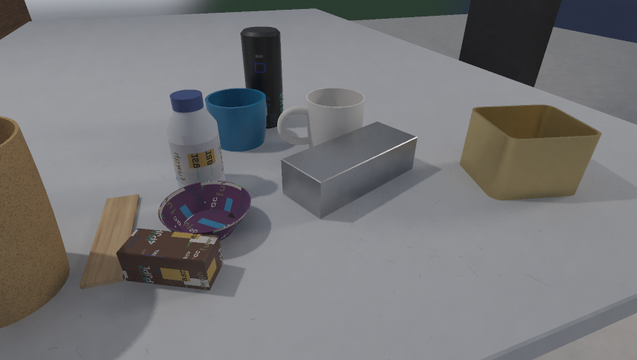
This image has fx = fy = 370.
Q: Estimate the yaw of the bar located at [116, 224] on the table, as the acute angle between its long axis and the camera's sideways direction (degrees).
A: 73 degrees
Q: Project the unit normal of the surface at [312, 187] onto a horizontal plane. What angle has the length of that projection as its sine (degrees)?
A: 90 degrees
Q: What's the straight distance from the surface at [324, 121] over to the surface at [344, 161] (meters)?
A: 0.08 metres
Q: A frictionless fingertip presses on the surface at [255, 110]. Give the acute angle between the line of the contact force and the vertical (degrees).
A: 89 degrees
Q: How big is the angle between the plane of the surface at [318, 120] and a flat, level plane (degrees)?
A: 89 degrees
